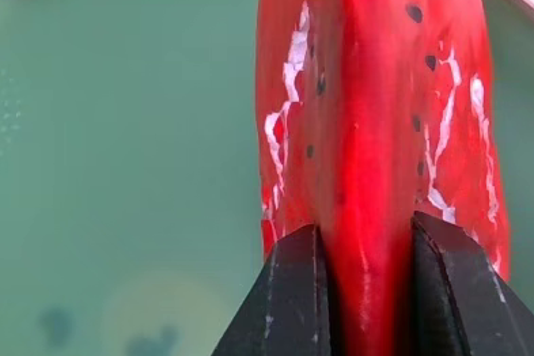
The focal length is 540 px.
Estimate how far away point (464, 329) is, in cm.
6.3
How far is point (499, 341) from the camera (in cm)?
6.3
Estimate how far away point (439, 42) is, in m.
0.095
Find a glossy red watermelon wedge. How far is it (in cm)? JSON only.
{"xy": [374, 69], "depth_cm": 7.4}
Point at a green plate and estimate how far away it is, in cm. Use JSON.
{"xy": [78, 315], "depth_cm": 15.3}
